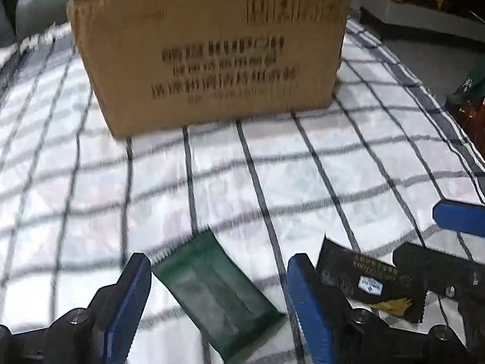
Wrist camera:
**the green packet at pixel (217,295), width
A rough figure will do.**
0.05 m

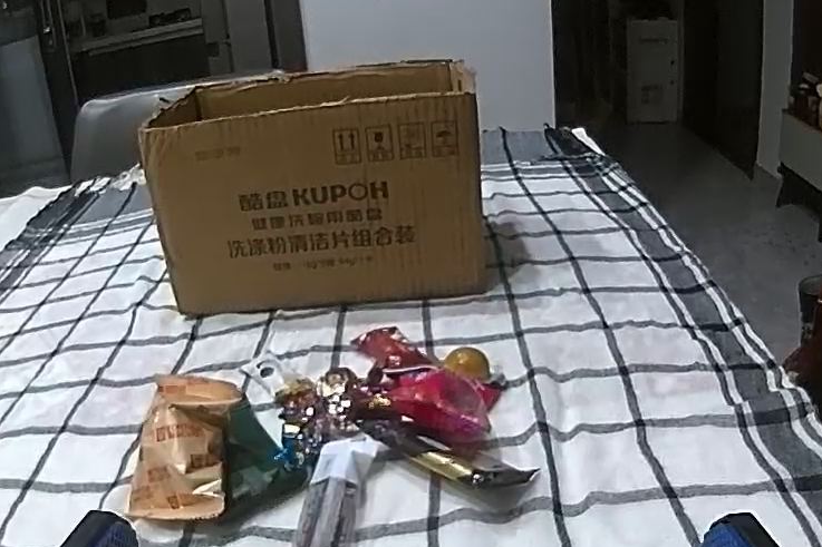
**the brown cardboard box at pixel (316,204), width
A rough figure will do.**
0.23 m

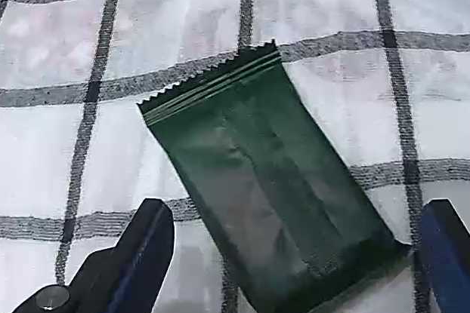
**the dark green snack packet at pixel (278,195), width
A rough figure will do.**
0.05 m

